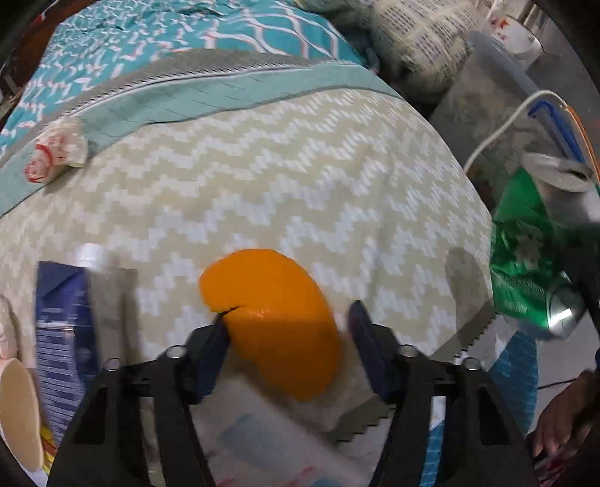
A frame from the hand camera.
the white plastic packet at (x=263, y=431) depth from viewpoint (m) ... 0.10
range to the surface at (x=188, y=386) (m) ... 0.06
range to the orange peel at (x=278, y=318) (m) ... 0.11
